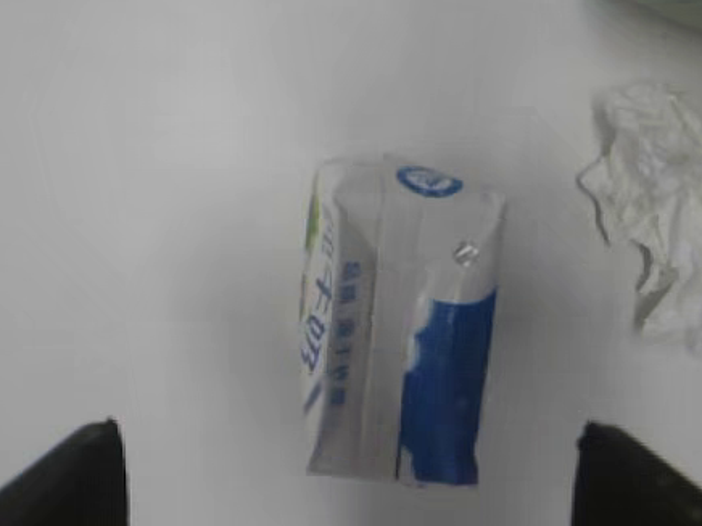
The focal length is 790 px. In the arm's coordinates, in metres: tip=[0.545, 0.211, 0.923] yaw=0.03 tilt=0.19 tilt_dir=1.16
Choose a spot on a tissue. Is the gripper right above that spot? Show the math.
Tissue: at (651, 184)
Where the gripper would land: (327, 373)
Offset right in the image ~ 0.104 m
Offset up in the image ~ 0.036 m
Image right, in the arm's axes = (cos(yaw), sin(yaw)) = (cos(0.03), sin(0.03)) = (1.000, 0.030)
Image up, in the arm's axes = (-sin(yaw), cos(yaw)) = (-0.030, 1.000)
Move = offset right * image right + offset up * image up = 0.104 * (1.000, 0.030) + 0.036 * (-0.030, 1.000) = (0.103, 0.039) m
Target = tip + move = (0.545, 0.211) + (0.103, 0.039) = (0.648, 0.250) m
Distance to move = sqrt(0.103**2 + 0.039**2) = 0.110 m
Lined up (within 0.02 m)? 0.110 >= 0.02, so no
